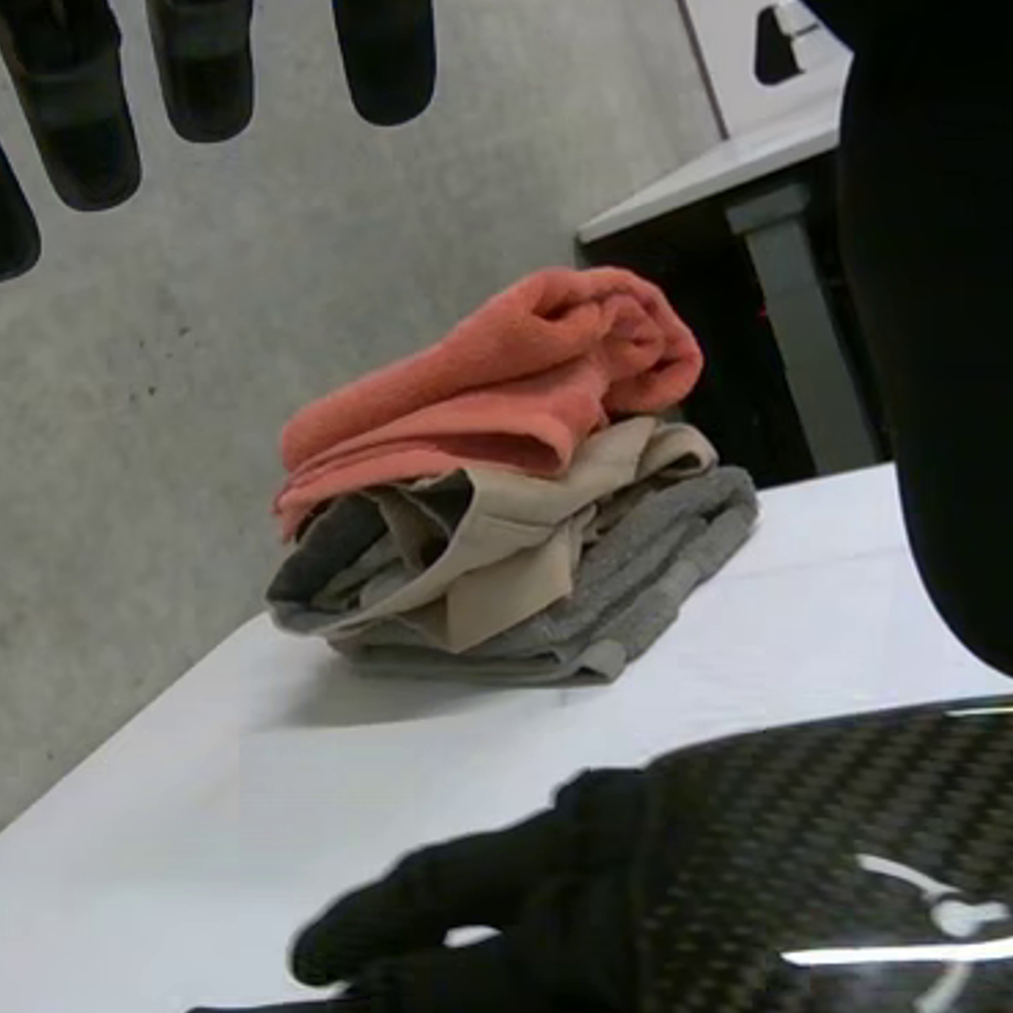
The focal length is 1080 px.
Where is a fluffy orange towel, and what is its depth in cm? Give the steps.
Pixel: (569, 350)
Opposite edges: (284, 527), (665, 303)
Apparent size = sqrt((665 - 284)^2 + (527 - 303)^2) = 442 px
Actual size ≈ 24.3 cm
Distance = focal length * actual size / apparent size = 1080 * 24.3 / 442 = 59.4 cm
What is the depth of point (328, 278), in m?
1.13
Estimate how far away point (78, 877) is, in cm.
58.2
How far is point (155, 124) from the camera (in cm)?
95.5
